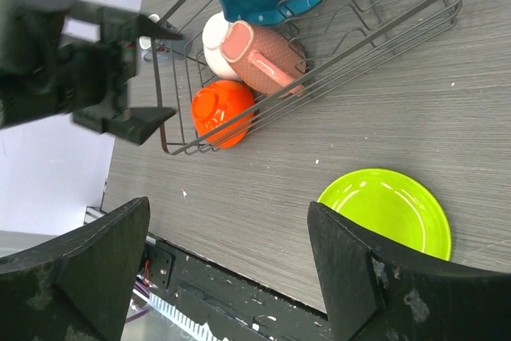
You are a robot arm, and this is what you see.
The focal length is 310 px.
From where the picture was taken, the green plate is about 35.7 centimeters away.
The span of the mug at (258, 53) along its longest direction is 10.4 centimeters.
The physical width of the mug at (258, 53) comes out to 7.3 centimeters.
